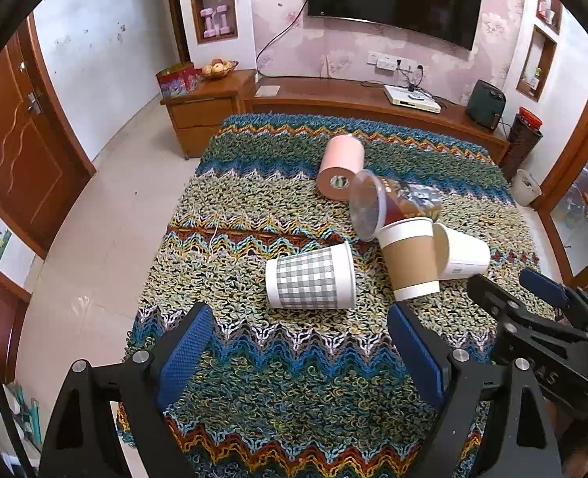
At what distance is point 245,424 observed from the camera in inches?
7.75

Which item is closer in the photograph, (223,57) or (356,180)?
(356,180)

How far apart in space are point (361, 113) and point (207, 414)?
1.37m

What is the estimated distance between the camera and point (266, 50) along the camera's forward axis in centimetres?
123.2

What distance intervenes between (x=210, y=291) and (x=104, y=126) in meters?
2.31

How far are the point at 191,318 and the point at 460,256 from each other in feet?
0.88

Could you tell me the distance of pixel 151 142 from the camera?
5.377 ft

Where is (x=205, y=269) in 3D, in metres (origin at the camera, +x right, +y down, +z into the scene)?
(-0.114, 0.039, 0.300)

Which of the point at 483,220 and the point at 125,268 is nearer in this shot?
the point at 483,220

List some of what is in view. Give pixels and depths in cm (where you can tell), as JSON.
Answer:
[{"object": "wooden door", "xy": [15, 144]}, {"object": "grey checked paper cup", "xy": [311, 277], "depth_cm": 22.2}, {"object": "knitted zigzag cloth", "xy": [297, 370], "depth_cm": 23.1}, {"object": "pink cup", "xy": [340, 162], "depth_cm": 31.3}, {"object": "brown-sleeved cup", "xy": [410, 257], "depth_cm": 23.6}, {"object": "wooden TV cabinet", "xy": [356, 100], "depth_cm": 115.1}]

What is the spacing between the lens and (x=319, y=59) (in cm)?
126.0

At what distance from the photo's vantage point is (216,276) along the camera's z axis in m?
0.29

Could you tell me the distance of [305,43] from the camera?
3.843ft

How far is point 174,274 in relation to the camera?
0.30 meters

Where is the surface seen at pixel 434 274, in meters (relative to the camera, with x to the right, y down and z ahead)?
(0.152, 0.039, 0.230)

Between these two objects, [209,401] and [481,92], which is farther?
[481,92]

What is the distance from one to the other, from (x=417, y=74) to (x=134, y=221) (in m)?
2.00

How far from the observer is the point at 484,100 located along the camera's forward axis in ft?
3.26
